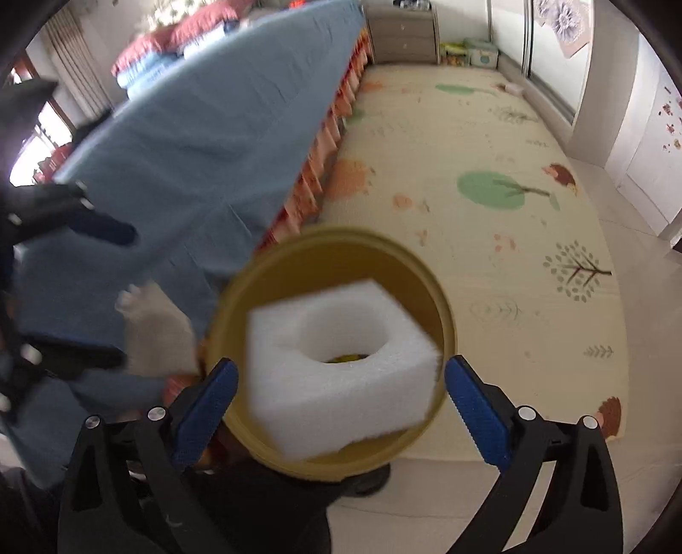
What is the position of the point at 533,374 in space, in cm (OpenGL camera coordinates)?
(40.0, -18.1, -41.1)

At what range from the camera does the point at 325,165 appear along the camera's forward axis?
2.331 feet

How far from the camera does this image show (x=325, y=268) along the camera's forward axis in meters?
0.383

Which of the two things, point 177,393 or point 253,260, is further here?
point 253,260

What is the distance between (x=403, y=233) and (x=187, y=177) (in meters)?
0.494

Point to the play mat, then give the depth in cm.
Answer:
[490,192], 61.1 cm

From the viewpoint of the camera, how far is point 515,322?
46.5cm

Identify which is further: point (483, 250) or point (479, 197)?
point (479, 197)

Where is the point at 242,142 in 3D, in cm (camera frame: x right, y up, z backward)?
(-14.1, 20.9, -32.0)

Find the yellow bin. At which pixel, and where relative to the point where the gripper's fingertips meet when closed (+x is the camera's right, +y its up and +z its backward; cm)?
[443,307], offset (10.7, 1.5, -12.7)

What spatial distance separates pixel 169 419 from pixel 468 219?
2.246ft

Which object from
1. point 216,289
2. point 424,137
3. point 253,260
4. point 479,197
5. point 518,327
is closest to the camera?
point 216,289

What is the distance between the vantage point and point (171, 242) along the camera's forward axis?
233 mm

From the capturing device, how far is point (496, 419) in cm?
6.4

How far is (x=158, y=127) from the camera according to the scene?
0.192m

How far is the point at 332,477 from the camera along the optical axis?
19.9 cm

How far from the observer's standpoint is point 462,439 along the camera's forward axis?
40.2 centimetres

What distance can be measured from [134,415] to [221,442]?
156 mm

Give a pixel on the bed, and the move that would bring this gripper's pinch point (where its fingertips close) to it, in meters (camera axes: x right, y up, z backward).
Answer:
(192, 149), offset (-0.175, 0.199, -0.114)

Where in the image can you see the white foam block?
[337, 379]

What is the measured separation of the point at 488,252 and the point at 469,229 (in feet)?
0.252
